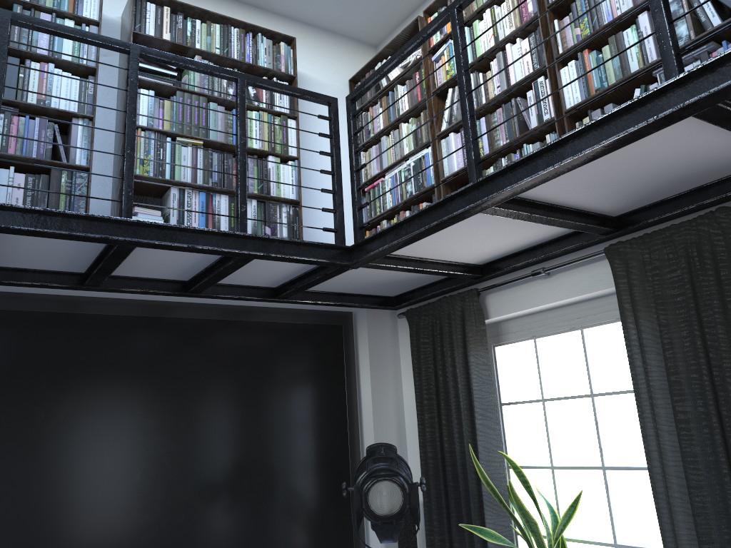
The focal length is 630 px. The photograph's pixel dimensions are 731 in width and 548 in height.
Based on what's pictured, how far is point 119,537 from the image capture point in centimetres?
319

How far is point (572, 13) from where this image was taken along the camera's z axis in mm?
2974

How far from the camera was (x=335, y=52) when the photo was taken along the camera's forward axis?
15.5ft

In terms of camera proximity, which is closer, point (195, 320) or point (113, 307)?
point (113, 307)

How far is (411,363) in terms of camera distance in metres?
4.17

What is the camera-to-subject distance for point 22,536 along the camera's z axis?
2970mm

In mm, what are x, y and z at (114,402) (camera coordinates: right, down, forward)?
(-1327, 812, 3345)

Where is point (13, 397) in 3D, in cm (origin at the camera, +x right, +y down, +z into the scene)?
(-172, 73, 310)

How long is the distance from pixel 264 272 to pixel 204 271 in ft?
1.08

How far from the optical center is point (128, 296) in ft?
11.4

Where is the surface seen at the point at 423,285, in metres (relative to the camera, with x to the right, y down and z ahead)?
(0.37, 0.23, 4.01)

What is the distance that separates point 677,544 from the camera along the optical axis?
244 centimetres

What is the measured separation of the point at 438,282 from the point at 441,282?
0.09ft

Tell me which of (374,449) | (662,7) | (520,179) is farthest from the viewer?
(374,449)

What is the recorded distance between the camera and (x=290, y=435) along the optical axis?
3831 mm

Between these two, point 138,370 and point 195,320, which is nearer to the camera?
point 138,370

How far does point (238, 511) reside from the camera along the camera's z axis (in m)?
3.54

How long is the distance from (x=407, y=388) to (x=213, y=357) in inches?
51.1

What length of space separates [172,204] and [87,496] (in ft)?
5.04

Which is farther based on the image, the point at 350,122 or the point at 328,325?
the point at 328,325

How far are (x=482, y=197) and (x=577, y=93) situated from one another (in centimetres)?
90

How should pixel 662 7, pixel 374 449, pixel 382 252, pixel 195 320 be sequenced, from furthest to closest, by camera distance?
1. pixel 195 320
2. pixel 374 449
3. pixel 382 252
4. pixel 662 7

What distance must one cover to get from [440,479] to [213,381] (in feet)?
4.68
